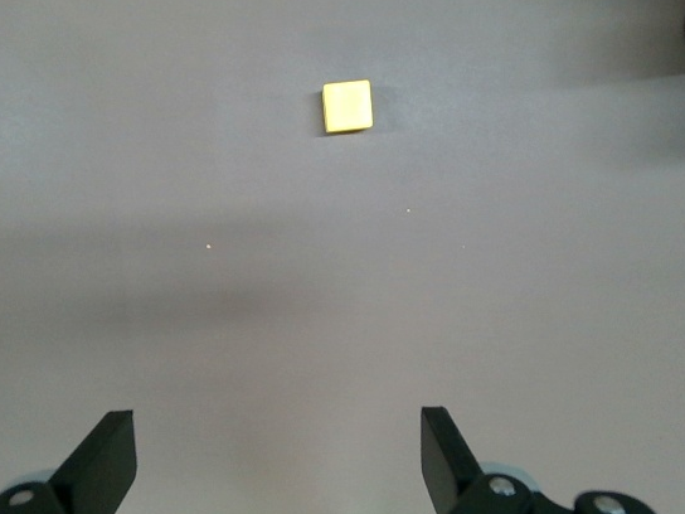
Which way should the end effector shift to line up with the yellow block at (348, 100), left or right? Right
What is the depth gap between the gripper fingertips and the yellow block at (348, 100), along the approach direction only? 14.7 inches
